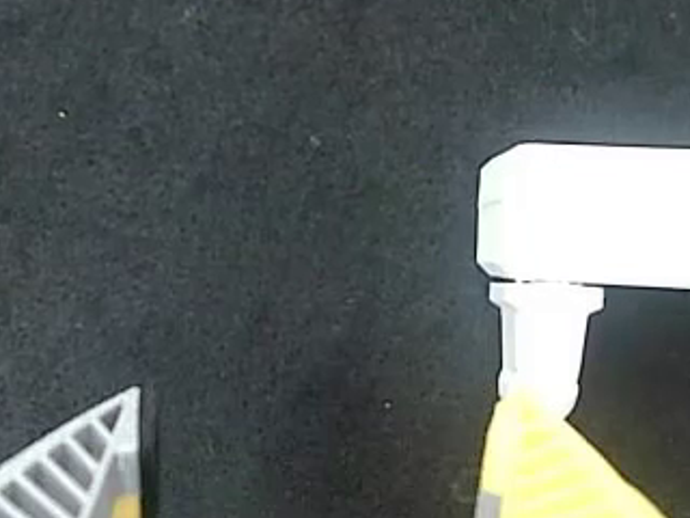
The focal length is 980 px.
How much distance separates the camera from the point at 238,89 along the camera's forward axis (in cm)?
17.5

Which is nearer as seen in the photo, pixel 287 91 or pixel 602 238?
pixel 602 238

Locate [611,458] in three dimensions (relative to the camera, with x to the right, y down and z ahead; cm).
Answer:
(4.5, 3.4, 17.7)

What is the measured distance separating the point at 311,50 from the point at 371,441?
0.070 meters

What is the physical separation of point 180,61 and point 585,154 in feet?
0.232

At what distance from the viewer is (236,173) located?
173 millimetres

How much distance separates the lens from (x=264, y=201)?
17.3cm

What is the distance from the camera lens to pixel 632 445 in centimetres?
17.8

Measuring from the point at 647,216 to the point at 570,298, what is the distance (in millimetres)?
16

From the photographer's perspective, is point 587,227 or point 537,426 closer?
point 537,426

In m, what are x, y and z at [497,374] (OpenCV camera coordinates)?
(0.026, 0.020, 0.175)

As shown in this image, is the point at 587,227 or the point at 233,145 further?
the point at 233,145

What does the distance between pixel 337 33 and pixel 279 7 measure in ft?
0.038

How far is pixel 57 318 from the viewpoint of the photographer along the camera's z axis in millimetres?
165

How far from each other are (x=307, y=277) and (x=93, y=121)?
4.7 cm

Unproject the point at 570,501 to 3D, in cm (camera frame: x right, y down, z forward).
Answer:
(2.4, 2.7, 11.3)

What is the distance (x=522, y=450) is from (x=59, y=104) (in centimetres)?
9.9

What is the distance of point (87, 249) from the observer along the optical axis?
0.548 ft

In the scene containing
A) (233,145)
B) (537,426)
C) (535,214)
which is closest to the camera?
(537,426)

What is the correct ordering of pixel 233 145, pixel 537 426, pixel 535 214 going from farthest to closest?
pixel 233 145, pixel 535 214, pixel 537 426

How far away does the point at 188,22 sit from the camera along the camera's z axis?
6.90 inches

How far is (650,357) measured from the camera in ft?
0.590

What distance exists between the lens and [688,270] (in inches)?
6.10
